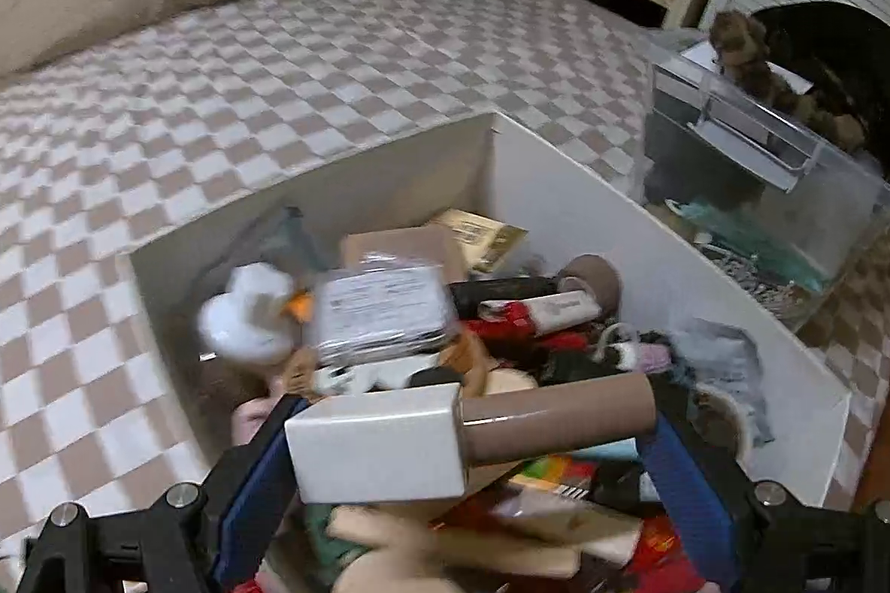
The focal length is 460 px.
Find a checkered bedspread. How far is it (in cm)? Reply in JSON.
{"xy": [100, 181], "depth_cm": 34.5}
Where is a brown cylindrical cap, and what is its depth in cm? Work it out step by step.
Location: (468, 440)
Edges: (551, 386), (563, 452)
Size in pixels = √((563 − 551)² + (452 − 386)²) = 67 px
Real size ≈ 1.5 cm
Depth = focal length × real size ÷ size in pixels = 460 × 1.5 ÷ 67 = 10.3 cm
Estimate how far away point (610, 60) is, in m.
0.733
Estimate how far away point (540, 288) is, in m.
0.299
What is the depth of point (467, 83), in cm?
56.6
